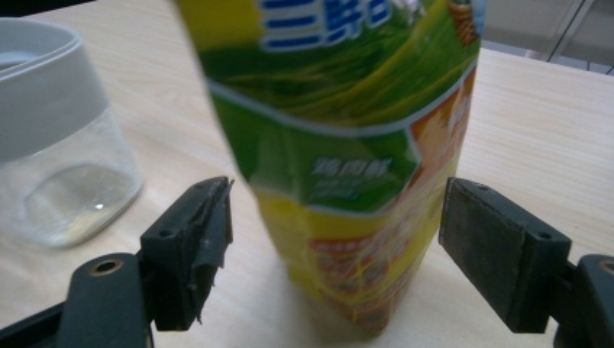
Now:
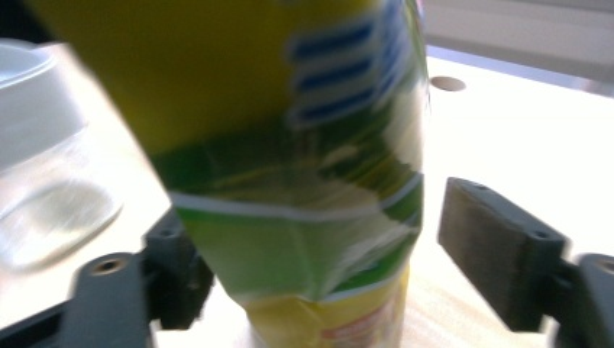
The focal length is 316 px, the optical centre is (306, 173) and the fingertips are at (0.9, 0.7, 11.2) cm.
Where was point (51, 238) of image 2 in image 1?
[77, 217]
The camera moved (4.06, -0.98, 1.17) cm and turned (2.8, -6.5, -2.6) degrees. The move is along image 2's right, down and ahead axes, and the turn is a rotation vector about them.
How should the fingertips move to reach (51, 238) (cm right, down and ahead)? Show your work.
In image 1: (77, 217)
Lens distortion: small
Without the rotation = (77, 217) rotated by (-2.8, 6.5, 2.6) degrees = (124, 220)
Parallax in x = 124 - 51 = 73 px
Pixels from centre = 124 - 306 = -182 px
Depth = (focal length * move right - pixels from centre * move ahead) / parallax = (316 * 4.06 - (-182) * 1.17) / 73 = (1282.96 - (-212.94)) / 73 = 1495.9 / 73 = 20.5 cm
Right of the camera: about -16.8 cm
Down from the camera: about 4.2 cm
From the fingertips = (right, down, depth) - fingertips = (-16.8, 4.2, 20.5) - (0.9, 0.7, 11.2) = (-17.7, 3.5, 9.3) cm
Between the fingers? no
